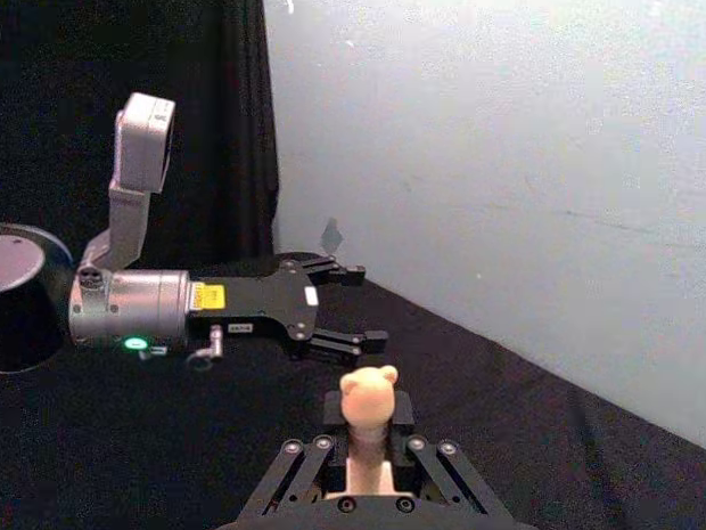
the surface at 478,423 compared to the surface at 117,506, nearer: The surface at 117,506
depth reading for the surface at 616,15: 39 cm
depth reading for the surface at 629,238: 42 cm
